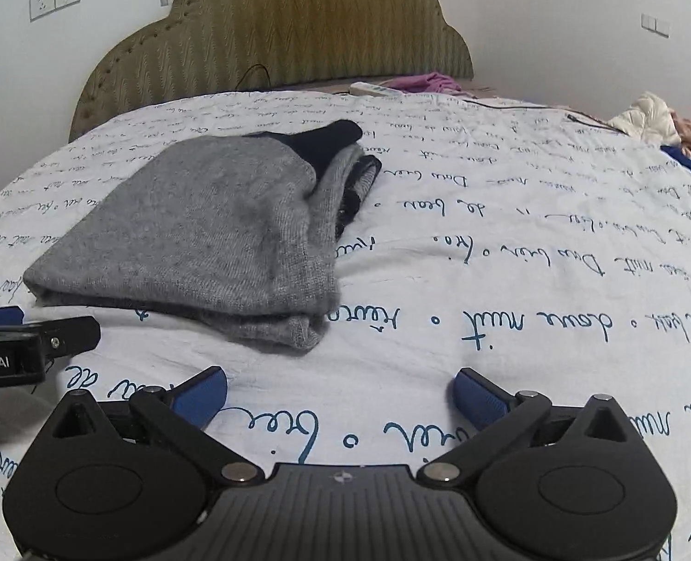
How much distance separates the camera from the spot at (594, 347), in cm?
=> 14.4 cm
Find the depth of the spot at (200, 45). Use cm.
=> 84.0 cm
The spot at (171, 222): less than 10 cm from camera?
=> no
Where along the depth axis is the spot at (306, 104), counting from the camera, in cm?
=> 59.1 cm
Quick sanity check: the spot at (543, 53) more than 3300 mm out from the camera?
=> no
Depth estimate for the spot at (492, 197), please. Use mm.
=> 278 mm
